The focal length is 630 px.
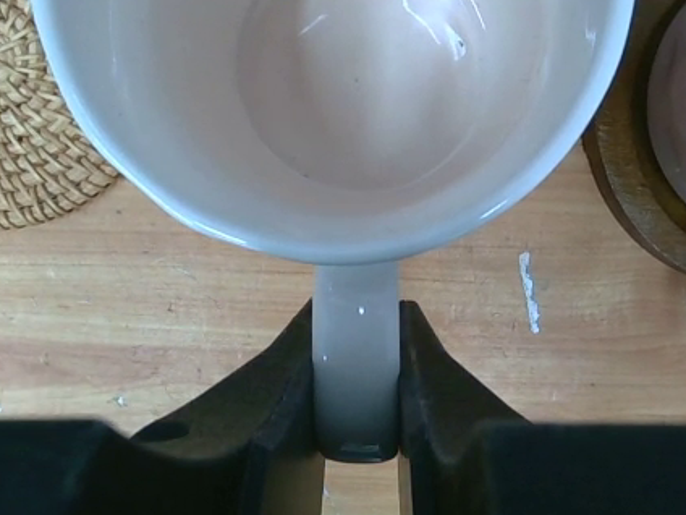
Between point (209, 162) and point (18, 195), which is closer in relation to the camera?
point (209, 162)

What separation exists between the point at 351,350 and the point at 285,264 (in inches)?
3.71

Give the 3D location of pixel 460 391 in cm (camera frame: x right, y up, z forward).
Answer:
(1.7, -1.9, 9.0)

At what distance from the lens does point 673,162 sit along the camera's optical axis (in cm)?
16.2

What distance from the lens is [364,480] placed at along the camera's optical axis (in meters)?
0.203

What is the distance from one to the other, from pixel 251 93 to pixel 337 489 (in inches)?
5.15

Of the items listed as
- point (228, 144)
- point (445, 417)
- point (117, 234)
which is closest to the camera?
point (445, 417)

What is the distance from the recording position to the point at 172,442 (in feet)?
0.225

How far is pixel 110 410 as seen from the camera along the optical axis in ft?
0.675

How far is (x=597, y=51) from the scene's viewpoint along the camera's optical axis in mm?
88

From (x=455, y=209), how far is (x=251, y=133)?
0.186ft

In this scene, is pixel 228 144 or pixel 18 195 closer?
pixel 228 144

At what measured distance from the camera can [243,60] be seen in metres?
0.132

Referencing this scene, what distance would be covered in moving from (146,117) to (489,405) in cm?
7.1

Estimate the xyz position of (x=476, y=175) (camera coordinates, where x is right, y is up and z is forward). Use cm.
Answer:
(2.3, 1.4, 10.6)

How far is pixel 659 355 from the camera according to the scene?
193mm

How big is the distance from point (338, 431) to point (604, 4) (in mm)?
80

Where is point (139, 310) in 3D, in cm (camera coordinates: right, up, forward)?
(-6.3, -1.6, 20.1)

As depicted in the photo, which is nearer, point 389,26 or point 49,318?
point 389,26

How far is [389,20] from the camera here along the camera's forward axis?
12.9cm

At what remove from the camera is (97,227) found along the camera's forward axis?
0.199 m

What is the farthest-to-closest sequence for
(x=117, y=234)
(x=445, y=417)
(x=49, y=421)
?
(x=117, y=234) > (x=445, y=417) > (x=49, y=421)

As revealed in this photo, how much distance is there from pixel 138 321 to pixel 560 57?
0.152 m
